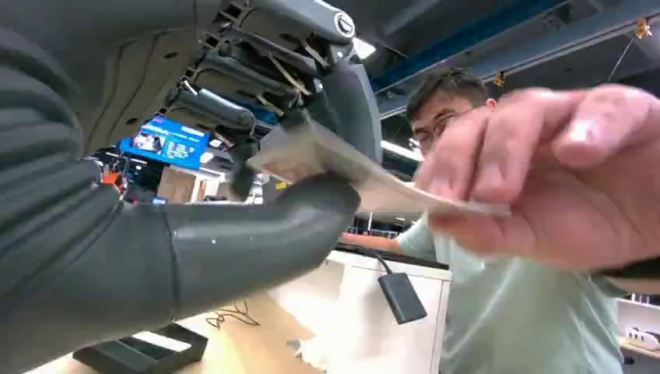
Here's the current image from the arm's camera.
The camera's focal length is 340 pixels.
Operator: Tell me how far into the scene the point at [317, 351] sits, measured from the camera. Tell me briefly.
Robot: 73.4 cm, roughly.
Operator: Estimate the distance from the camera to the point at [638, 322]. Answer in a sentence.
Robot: The depth is 180.8 cm.
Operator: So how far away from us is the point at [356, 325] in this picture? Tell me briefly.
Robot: Close to 48.9 cm.
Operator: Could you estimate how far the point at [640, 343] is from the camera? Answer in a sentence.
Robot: The camera is 173.5 cm from the point at [640, 343].
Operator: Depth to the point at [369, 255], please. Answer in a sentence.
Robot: It's roughly 52.9 cm from the lens.
